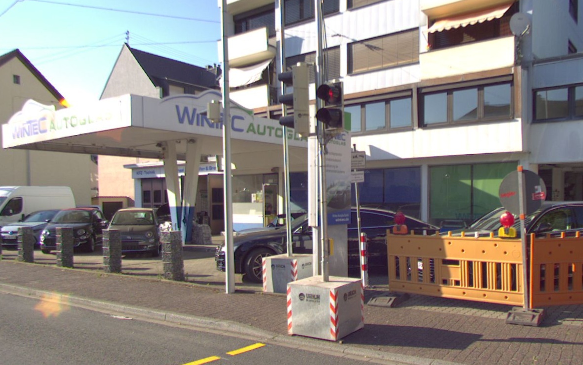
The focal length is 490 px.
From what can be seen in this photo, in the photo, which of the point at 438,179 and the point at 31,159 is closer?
the point at 438,179

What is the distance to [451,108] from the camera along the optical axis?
1742cm

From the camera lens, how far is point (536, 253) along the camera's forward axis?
6.31 meters

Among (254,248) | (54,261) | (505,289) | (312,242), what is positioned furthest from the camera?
(54,261)

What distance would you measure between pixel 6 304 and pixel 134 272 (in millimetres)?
3594

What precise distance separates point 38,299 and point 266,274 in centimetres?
419

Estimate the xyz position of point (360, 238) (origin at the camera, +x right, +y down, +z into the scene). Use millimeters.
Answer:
(1212, 961, 8542)

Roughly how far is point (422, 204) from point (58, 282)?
12.7 meters

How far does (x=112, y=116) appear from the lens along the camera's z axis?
44.6ft

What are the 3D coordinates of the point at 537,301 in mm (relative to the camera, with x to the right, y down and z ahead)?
(3284, 1541, 6307)

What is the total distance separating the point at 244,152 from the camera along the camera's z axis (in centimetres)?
2293

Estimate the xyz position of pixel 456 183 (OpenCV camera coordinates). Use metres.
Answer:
(6.10, 0.05, 17.88)

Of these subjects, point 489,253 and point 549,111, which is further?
point 549,111

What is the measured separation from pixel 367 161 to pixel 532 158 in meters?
9.90

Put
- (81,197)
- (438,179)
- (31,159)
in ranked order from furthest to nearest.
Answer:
(81,197)
(31,159)
(438,179)

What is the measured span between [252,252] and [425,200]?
1068 centimetres

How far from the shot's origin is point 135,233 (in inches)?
608

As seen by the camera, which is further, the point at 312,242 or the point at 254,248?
the point at 254,248

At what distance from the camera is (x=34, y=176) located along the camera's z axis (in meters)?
39.8

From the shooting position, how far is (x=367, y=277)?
8768mm

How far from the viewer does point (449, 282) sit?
705 cm

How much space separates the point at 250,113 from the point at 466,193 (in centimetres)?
820

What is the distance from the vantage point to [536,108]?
16.5 meters
